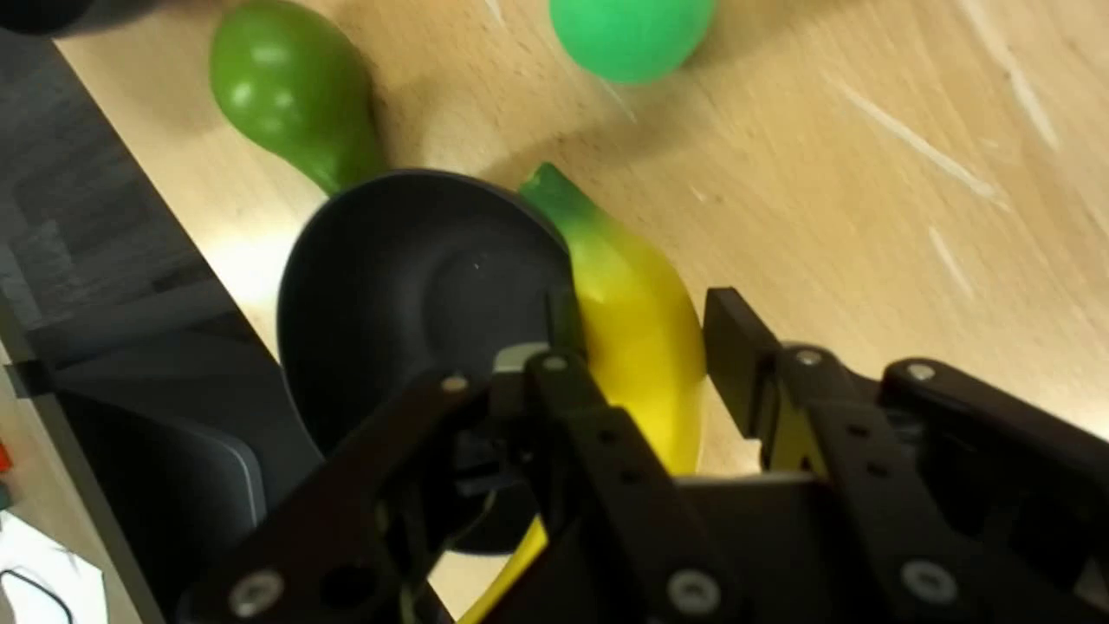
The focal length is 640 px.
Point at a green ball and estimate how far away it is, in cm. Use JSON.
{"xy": [629, 40], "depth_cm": 23.4}
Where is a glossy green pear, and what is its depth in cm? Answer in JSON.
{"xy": [290, 83], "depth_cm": 27.9}
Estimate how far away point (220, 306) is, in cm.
113.5
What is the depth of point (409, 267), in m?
0.33
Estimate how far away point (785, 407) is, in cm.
11.6
